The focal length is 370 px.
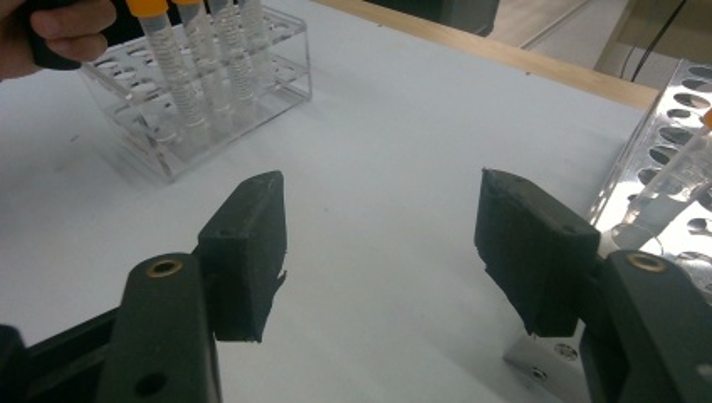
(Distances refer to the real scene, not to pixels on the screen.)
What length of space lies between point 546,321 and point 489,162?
0.759 feet

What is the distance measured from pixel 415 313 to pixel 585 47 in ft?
7.842

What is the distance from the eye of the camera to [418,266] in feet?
0.741

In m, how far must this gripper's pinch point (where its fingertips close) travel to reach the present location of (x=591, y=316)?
0.058

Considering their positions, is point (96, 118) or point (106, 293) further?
point (96, 118)

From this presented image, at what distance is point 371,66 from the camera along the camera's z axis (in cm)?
39.9

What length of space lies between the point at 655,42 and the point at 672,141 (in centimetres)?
132.7

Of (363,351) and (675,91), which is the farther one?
(675,91)

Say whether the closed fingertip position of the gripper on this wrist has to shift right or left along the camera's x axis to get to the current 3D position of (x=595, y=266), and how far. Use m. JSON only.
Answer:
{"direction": "right", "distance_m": 0.040}

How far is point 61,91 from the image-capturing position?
1.184 ft

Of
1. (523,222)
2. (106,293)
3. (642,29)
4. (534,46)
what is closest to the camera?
(523,222)

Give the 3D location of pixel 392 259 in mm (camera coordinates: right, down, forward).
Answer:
(23, 36, 229)

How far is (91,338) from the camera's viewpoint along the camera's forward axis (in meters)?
0.063

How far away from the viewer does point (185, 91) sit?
0.832 feet

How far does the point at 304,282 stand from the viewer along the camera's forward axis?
8.56 inches

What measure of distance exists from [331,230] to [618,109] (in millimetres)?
303

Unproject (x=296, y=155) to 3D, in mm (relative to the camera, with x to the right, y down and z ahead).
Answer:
(-48, -37, 296)

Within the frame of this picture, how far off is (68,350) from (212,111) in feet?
0.802

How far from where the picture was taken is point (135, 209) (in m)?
0.256

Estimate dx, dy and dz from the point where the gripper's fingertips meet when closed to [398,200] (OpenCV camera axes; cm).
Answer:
(2.2, -0.7, 15.1)

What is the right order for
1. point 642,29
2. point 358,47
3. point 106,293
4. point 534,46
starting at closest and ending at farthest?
1. point 106,293
2. point 358,47
3. point 642,29
4. point 534,46

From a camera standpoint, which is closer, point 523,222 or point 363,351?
point 523,222

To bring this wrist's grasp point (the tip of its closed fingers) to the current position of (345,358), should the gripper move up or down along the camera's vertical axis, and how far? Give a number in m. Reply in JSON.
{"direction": "down", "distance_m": 0.074}

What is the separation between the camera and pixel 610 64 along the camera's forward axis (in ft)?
4.382

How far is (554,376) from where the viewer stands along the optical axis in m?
0.166

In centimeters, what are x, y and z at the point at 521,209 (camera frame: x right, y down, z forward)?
(3.8, 0.2, 8.4)

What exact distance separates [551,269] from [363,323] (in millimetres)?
141
